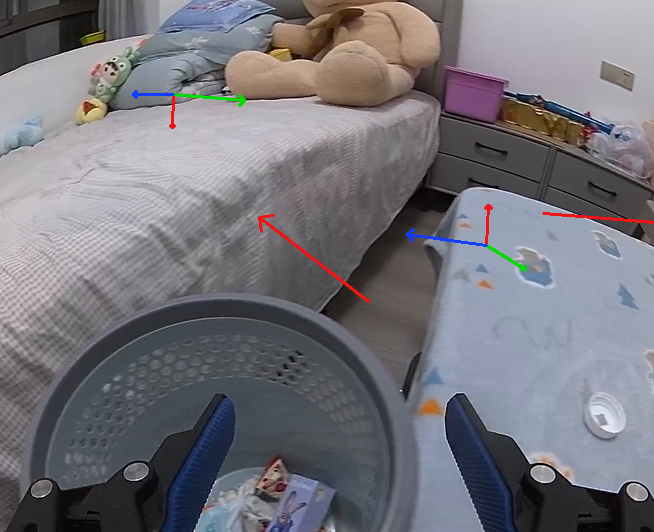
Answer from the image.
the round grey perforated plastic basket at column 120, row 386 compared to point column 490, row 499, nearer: point column 490, row 499
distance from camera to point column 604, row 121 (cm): 110.0
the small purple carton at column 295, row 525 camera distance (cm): 28.3
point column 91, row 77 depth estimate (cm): 128.7
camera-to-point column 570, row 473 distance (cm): 16.9
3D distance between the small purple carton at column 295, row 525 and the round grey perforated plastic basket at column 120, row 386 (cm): 21.7
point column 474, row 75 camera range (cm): 109.1
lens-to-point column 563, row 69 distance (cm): 113.4
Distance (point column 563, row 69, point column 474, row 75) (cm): 52.9
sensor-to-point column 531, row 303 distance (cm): 32.1
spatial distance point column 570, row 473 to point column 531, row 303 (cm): 18.8
